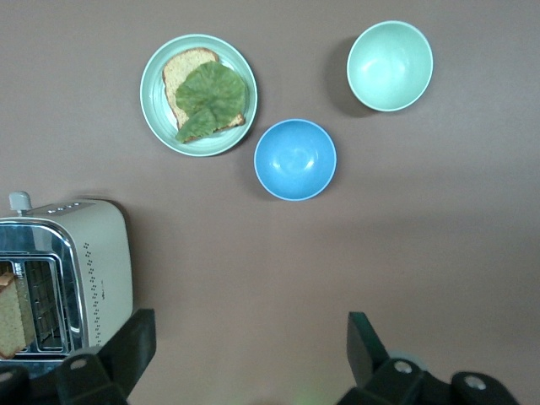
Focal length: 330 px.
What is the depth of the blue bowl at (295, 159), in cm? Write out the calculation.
Real size ≈ 13.7 cm
Edge pixels: (254, 159), (336, 159)
Apparent size = 336 - 254 = 82 px
Distance = focal length · real size / apparent size = 330 · 13.7 / 82 = 55.1 cm
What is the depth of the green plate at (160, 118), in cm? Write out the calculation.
Real size ≈ 20.1 cm
Edge pixels: (198, 34), (198, 156)
Apparent size = 156 - 34 = 122 px
Distance = focal length · real size / apparent size = 330 · 20.1 / 122 = 54.4 cm
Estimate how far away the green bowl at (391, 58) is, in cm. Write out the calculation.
Real size ≈ 13.8 cm
Edge pixels: (390, 21), (390, 110)
Apparent size = 110 - 21 = 89 px
Distance = focal length · real size / apparent size = 330 · 13.8 / 89 = 51.2 cm
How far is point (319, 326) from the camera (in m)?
0.655
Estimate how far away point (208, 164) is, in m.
0.601
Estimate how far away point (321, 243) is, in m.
0.623
